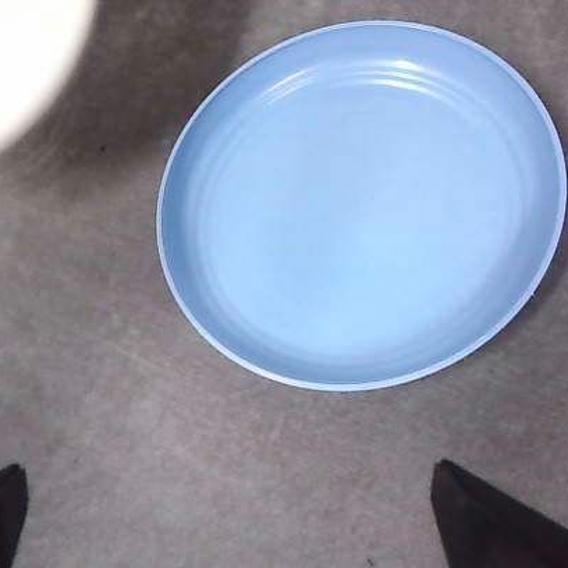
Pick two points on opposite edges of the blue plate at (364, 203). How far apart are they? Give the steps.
True span ≈ 19.9 cm
Opposite edges: (158, 206), (565, 206)
Span in the image = 565 - 158 = 407 px
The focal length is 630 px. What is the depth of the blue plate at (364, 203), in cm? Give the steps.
Depth = focal length × true span / span in the image = 630 × 19.9 / 407 = 30.8 cm
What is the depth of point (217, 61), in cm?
38.9
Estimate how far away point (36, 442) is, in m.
0.352
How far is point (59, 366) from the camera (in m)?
0.361
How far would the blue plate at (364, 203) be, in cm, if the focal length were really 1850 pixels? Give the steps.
Depth = focal length × true span / span in the image = 1850 × 19.9 / 407 = 90.5 cm
